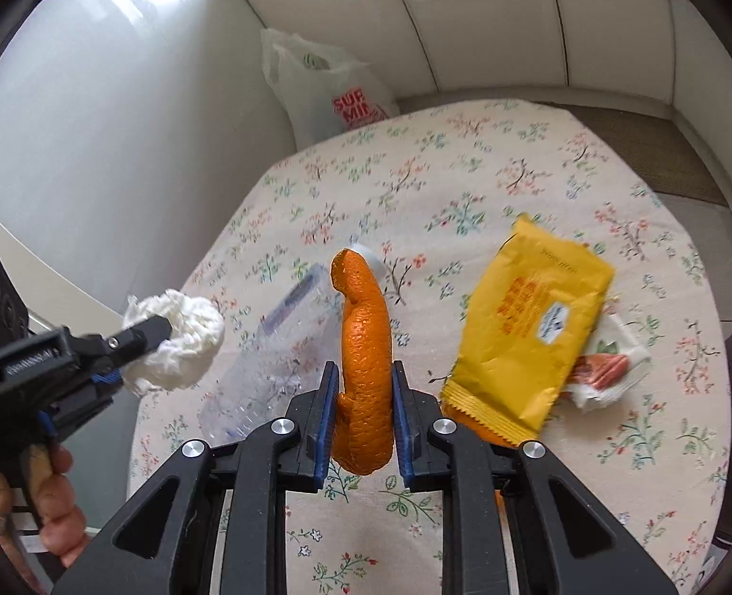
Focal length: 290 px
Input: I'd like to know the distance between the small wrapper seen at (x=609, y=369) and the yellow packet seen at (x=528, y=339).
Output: 57 millimeters
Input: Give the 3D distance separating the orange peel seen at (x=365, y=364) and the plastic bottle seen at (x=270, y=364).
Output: 165 millimeters
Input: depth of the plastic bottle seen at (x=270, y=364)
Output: 239 millimeters
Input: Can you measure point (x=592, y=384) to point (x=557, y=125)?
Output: 293 millimeters
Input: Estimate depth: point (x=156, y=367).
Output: 131 millimeters
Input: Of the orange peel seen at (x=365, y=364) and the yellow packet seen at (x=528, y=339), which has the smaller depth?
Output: the orange peel
